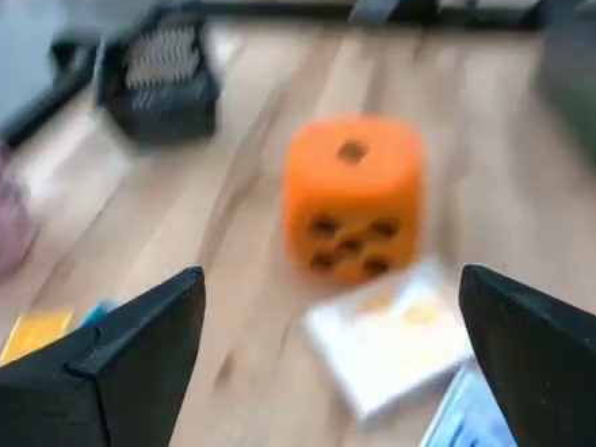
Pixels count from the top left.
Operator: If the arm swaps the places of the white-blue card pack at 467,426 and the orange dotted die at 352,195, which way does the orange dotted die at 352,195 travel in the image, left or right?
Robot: right
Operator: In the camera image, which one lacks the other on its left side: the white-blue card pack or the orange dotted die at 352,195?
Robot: the orange dotted die
